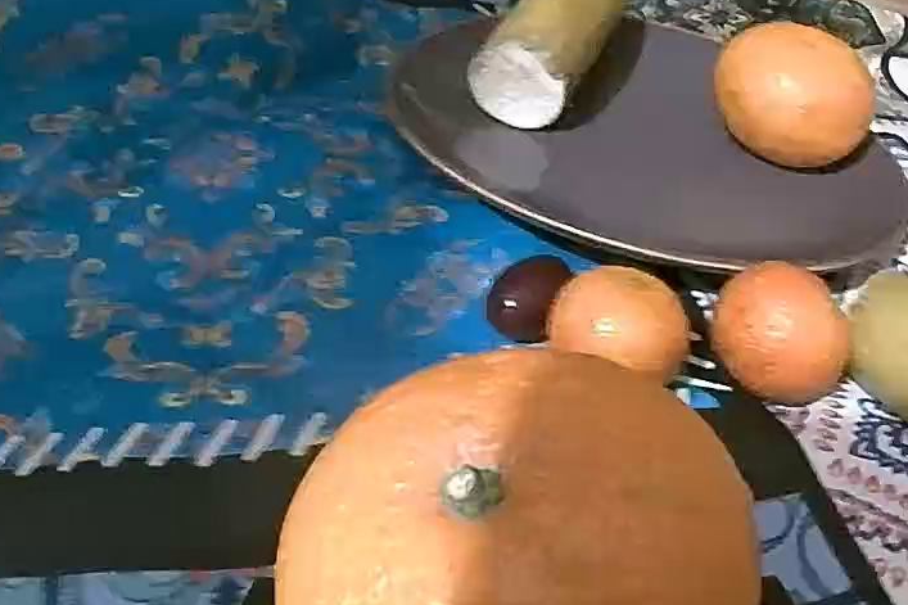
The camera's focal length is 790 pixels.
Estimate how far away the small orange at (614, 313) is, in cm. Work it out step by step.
Physical span ≈ 3.3 cm
Edges: (555, 296), (688, 335)
Apparent span = √((688 - 555)² + (335 - 296)²) = 139 px
Distance = focal length · physical span / apparent span = 790 · 3.3 / 139 = 18.8 cm
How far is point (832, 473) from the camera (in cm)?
18.0
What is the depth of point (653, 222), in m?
0.238
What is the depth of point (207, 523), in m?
0.142
